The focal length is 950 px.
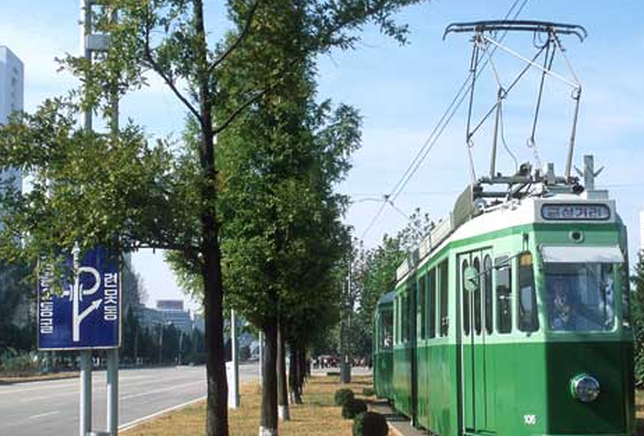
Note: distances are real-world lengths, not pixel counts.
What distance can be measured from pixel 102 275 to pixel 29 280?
188 inches

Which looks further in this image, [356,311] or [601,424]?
[356,311]

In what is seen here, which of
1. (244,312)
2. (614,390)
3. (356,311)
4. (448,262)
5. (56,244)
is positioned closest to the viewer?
(56,244)

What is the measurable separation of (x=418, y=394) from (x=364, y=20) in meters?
8.87

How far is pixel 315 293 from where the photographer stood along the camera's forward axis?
18.8m

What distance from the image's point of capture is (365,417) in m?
16.9

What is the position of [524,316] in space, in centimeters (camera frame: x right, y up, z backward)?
(239, -117, -1110)

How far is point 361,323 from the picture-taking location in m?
60.9

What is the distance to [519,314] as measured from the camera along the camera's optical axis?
11.2m

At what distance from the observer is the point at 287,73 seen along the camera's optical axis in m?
10.1

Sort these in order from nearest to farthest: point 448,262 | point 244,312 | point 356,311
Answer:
point 448,262 < point 244,312 < point 356,311

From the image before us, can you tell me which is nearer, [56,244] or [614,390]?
[56,244]

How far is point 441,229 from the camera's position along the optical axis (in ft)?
49.2

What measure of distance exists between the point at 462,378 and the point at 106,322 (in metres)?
5.29

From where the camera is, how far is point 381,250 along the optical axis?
4969cm

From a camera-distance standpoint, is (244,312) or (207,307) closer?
(207,307)

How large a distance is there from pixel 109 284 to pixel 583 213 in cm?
706

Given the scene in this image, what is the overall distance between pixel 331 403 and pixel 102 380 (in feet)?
117

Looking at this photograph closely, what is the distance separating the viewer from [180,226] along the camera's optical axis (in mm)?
9503

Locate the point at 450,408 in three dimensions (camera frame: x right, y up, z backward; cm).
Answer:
(182, -270, -1332)

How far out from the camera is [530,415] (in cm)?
1079

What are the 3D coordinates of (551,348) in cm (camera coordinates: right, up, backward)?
(263, -150, -1076)

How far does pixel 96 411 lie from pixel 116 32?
2284cm
